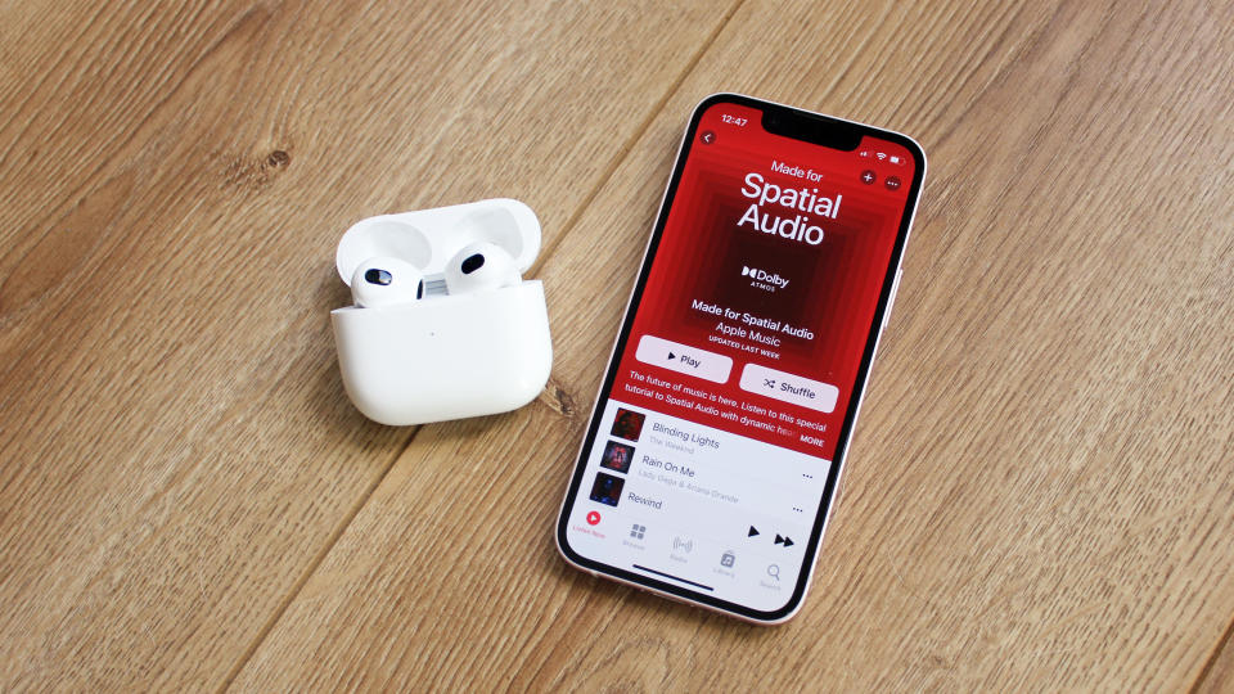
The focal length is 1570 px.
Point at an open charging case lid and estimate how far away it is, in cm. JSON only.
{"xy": [442, 237], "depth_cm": 41.9}
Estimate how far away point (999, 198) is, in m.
0.430
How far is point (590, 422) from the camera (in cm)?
41.6
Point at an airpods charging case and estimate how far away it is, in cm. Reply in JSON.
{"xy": [444, 325], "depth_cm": 40.4}
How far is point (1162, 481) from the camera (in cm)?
41.4
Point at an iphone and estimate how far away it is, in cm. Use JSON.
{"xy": [744, 356], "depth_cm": 41.7}
